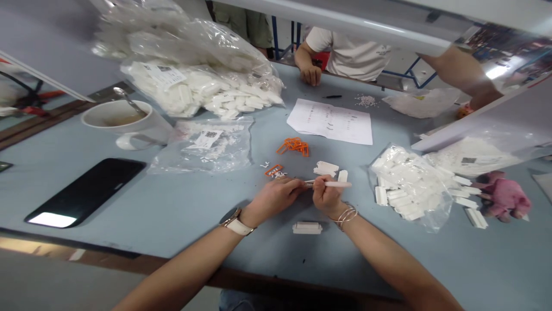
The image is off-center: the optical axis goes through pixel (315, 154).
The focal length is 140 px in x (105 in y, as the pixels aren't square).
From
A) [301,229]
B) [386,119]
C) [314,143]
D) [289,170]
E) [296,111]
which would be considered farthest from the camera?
[386,119]

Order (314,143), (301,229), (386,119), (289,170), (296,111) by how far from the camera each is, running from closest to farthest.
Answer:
1. (301,229)
2. (289,170)
3. (314,143)
4. (296,111)
5. (386,119)

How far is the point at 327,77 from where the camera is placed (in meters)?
0.670

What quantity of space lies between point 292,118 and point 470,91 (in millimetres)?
578

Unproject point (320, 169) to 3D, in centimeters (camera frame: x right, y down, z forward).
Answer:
(1.3, 5.2, 35.5)

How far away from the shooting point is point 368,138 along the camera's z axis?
18.17 inches

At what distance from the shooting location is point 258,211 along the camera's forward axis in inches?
9.66

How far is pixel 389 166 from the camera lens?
39.6 cm

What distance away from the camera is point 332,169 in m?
0.358

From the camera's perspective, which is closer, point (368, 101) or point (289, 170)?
point (289, 170)

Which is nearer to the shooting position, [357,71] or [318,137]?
[318,137]

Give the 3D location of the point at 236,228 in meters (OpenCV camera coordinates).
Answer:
(-0.130, 0.162, 0.224)

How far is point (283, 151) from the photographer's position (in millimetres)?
390

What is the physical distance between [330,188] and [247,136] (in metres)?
0.306

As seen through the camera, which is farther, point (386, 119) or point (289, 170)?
point (386, 119)

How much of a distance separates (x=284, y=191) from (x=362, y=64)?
2.793 ft

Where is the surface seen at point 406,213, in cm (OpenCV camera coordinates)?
(21.9, 18.9, 32.7)

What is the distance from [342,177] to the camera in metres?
0.352

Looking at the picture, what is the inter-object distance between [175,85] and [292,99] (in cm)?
32.8

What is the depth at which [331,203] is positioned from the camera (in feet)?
0.857

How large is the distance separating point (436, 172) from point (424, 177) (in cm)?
4.8

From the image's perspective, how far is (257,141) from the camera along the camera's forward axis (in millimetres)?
398

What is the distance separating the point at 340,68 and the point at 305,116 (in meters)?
0.575
